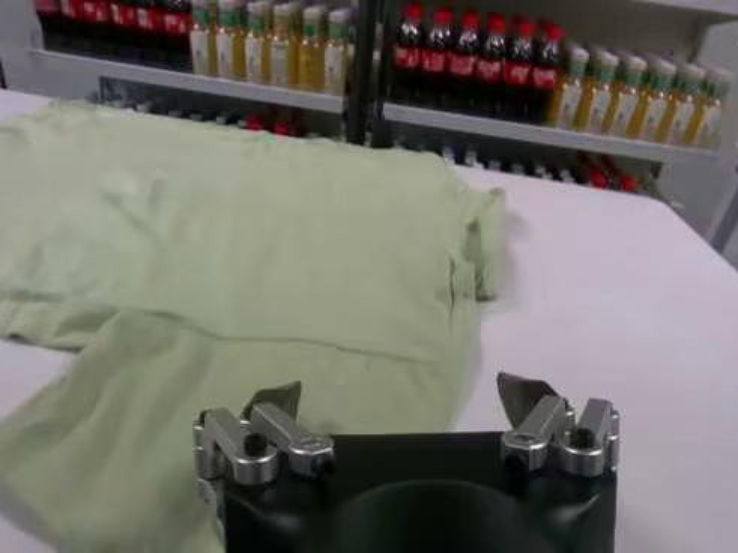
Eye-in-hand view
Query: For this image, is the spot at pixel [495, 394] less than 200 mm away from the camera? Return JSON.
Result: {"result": false}
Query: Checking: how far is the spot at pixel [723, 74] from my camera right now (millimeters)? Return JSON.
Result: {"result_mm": 1205}
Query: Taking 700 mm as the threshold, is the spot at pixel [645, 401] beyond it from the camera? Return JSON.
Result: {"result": false}
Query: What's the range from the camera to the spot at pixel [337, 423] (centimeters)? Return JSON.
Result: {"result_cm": 25.2}
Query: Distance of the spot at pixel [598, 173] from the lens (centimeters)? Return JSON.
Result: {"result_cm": 140.7}
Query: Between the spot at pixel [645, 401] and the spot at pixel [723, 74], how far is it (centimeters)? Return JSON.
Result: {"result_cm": 129.8}
